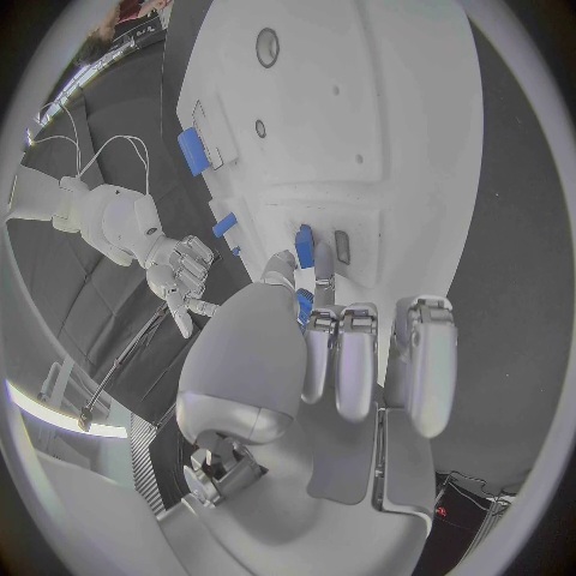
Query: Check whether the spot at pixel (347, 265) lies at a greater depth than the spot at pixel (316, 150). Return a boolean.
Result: True
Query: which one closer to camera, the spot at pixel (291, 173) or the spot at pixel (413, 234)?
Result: spot at pixel (413, 234)
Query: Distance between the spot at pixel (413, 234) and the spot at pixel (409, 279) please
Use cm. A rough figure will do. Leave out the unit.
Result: 3
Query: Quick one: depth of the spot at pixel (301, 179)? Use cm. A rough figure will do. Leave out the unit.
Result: 11
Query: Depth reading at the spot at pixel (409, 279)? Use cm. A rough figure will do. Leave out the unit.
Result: 10
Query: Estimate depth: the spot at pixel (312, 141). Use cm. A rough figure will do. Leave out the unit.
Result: 8
